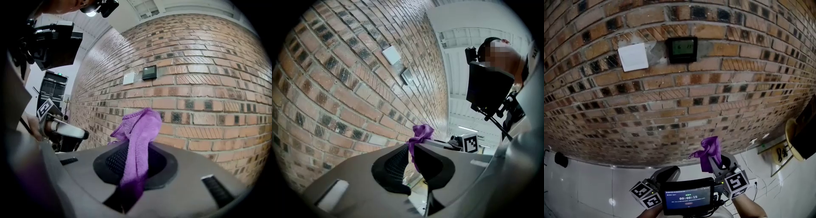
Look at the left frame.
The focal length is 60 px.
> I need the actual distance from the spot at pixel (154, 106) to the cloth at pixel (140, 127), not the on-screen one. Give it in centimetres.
24.2
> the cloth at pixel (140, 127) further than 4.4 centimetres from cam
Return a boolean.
true
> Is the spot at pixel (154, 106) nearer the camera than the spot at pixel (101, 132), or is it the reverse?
spot at pixel (154, 106)
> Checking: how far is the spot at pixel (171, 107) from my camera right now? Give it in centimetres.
27.6
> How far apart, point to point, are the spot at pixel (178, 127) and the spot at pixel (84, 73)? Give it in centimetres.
234.5
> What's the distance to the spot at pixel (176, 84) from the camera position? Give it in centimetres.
27.3
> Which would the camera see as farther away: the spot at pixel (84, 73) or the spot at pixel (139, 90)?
spot at pixel (84, 73)
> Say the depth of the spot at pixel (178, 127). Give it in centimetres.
24.9
